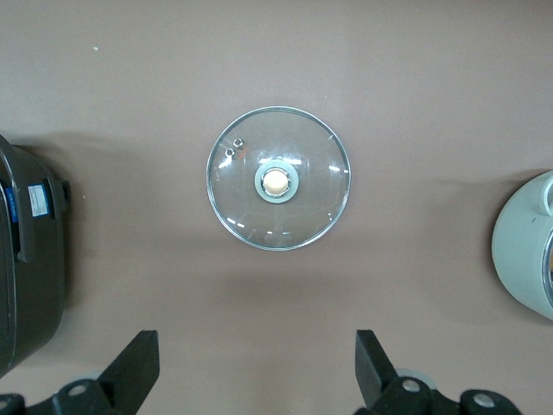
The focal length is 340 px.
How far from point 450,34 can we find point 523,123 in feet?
0.614

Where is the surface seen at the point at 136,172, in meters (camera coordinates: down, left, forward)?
(-0.066, 0.243, 0.566)

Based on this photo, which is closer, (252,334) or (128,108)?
(128,108)

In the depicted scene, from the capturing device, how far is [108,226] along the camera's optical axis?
58.0cm

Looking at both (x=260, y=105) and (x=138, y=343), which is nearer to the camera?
(x=138, y=343)

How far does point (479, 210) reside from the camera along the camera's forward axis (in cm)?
56.2

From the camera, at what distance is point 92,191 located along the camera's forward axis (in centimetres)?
57.3

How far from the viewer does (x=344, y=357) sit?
603 millimetres

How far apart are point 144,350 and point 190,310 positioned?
1.605ft

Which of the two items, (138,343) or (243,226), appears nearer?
(138,343)

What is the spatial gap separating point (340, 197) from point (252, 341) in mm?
301

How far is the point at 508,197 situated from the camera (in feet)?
1.831

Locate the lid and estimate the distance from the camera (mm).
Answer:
[278,179], 505 mm

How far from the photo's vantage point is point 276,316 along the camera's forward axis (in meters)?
0.595

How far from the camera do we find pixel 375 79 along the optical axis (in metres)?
0.537

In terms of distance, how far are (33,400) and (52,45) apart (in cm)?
63.8

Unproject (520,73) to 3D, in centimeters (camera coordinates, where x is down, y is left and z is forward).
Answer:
(-22.1, -38.6, 53.1)

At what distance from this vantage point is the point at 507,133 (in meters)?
0.544
